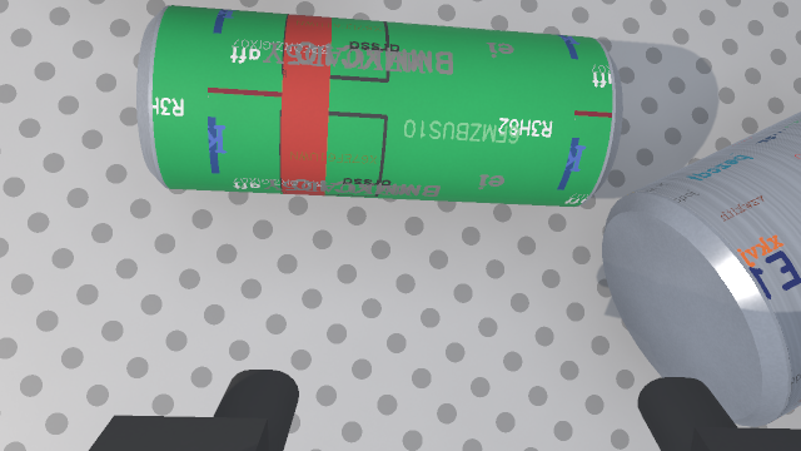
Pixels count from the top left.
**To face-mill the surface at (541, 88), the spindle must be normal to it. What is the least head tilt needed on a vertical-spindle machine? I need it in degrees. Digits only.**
0

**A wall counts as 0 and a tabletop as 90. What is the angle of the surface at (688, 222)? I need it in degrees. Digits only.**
32

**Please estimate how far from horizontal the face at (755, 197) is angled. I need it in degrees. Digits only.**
36

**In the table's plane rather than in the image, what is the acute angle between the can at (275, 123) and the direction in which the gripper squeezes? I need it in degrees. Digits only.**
0

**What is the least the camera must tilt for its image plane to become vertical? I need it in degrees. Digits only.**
78

